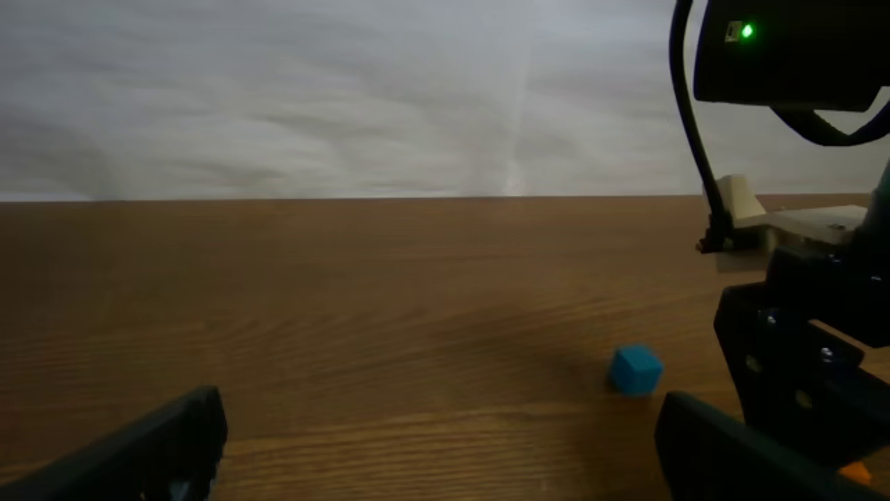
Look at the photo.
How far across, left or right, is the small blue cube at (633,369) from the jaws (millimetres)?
right by 144 mm
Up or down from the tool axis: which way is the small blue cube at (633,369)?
down
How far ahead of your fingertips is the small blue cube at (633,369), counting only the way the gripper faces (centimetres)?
19.9 cm
